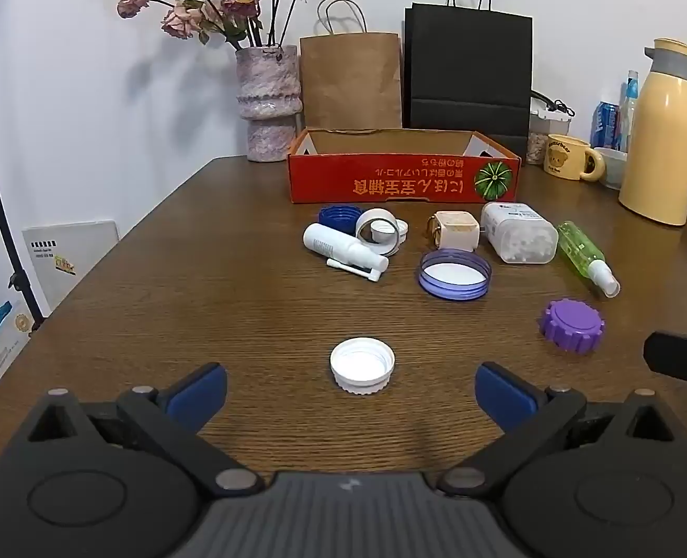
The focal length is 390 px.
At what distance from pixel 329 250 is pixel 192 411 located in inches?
11.08

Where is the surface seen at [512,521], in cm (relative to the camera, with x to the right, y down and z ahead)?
(2.5, 3.7, 4.6)

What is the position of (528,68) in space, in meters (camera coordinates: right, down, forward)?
(0.372, -0.425, 0.640)

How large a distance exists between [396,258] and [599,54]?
0.844m

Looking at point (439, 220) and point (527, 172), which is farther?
point (527, 172)

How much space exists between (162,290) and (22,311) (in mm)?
1283

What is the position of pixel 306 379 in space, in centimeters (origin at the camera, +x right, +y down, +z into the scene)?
(-2.5, 6.7, 25.6)

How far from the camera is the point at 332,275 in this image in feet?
1.216

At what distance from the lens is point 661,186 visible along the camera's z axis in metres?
0.462

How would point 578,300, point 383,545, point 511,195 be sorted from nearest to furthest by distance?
point 383,545 < point 578,300 < point 511,195

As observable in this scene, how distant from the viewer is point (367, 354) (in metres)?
0.252

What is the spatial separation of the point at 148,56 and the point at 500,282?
2.961 feet

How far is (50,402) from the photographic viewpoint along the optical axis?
73 mm

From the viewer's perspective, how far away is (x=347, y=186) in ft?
1.723

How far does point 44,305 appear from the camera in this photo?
1109mm

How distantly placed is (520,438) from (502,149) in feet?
1.928

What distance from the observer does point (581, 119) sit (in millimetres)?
791

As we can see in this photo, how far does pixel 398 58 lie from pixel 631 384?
72.7cm

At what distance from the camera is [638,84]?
710 mm

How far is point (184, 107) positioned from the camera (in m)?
0.807

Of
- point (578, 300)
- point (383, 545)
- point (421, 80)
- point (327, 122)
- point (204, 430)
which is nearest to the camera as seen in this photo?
point (383, 545)

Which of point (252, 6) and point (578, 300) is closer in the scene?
point (578, 300)
